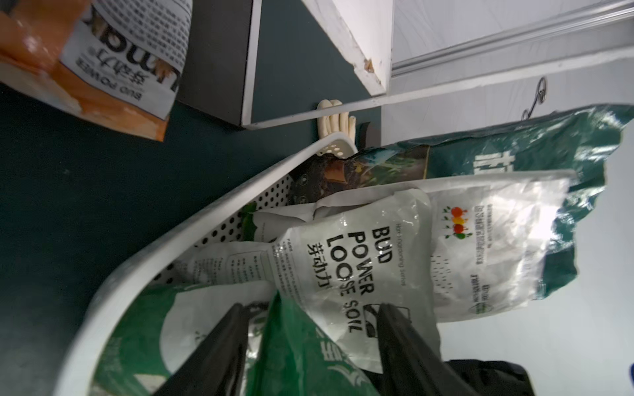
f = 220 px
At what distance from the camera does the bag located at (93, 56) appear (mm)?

around 108 millimetres

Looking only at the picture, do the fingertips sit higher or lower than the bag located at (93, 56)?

lower

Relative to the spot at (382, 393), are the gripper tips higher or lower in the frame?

higher

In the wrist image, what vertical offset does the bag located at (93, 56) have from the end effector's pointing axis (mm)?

94 millimetres up

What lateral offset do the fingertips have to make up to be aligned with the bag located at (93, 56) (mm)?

107 millimetres left

